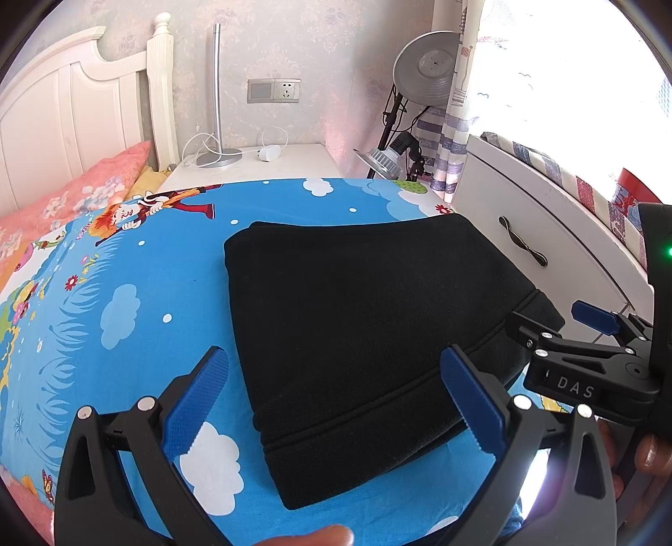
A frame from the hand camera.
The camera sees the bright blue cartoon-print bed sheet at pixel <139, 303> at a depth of 10 in.
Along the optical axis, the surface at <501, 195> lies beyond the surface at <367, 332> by 7 in.
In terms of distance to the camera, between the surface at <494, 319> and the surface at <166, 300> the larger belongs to the surface at <166, 300>.
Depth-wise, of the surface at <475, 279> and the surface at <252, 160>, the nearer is the surface at <475, 279>.
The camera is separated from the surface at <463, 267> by 10 in.
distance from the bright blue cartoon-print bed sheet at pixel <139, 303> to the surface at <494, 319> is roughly 16 in
